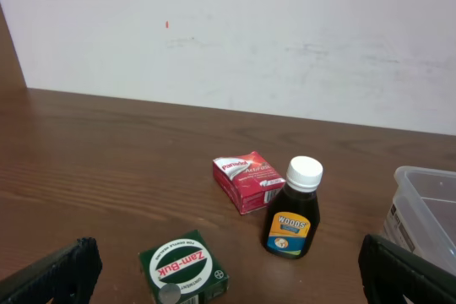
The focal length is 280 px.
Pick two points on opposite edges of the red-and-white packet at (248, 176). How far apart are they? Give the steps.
Physical size: about 7.1 cm
Edge pixels: (226, 193), (267, 162)
Apparent size = sqrt((267 - 226)^2 + (193 - 162)^2) = 51 px
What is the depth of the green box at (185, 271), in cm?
23.7
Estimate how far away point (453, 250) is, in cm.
18.5
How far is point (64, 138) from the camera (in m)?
0.470
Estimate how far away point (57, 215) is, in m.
0.319
